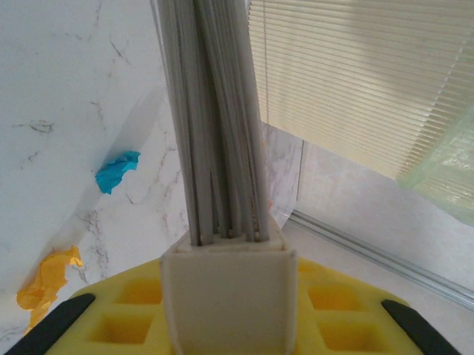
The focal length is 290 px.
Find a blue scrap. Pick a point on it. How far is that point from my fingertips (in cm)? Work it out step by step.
Where the fingertips would meet: pixel (238, 266), depth ≈ 9.5 cm
Blue scrap: pixel (109, 177), depth ≈ 23.1 cm
Ahead = object depth - fingertip depth = 23.1 - 9.5 = 13.6 cm
Right of the fingertips ≈ -10.2 cm
Down from the fingertips ≈ -2.9 cm
Distance = √(ahead² + right² + down²) = √(13.6² + (-10.2)² + (-2.9)²) = 17.2 cm
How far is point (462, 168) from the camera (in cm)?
25.1
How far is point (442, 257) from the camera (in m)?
0.684
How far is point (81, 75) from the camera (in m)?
0.185
